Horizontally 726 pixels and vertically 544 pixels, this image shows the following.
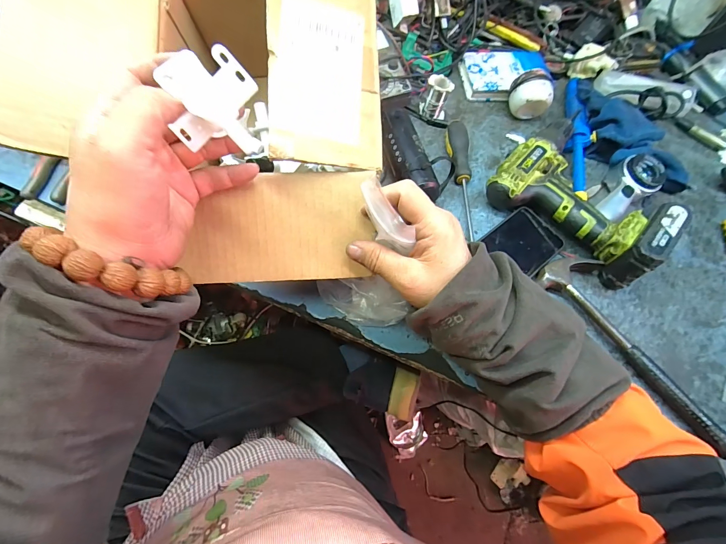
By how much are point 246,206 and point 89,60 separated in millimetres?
166

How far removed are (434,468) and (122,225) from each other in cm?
110.1

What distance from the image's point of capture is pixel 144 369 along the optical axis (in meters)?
0.229

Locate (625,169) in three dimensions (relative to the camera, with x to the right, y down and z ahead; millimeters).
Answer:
(372, -146, 469)

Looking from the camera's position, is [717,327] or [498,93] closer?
[717,327]

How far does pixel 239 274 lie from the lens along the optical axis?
0.308m

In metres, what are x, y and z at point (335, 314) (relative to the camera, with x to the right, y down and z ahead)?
(-0.032, 0.050, 0.389)

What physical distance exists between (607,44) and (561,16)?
0.118m

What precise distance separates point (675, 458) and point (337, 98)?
1.349ft

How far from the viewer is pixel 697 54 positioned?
0.593m

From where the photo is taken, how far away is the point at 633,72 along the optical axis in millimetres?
608

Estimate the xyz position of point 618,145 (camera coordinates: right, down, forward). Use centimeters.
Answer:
(38.4, -19.1, 49.7)

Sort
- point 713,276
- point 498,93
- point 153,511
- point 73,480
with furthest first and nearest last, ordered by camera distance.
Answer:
1. point 498,93
2. point 713,276
3. point 153,511
4. point 73,480

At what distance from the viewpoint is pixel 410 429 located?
1041 millimetres

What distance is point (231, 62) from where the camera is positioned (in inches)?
8.86

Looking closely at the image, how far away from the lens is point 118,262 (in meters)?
0.202

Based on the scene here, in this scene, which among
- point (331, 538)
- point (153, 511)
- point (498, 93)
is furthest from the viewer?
point (498, 93)

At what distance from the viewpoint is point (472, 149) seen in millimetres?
525

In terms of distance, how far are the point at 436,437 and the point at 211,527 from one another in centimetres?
88.4

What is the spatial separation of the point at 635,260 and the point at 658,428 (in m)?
0.186

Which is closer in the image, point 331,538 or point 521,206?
point 331,538

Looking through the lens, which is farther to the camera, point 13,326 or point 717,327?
point 717,327

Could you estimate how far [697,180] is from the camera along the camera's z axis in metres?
0.523
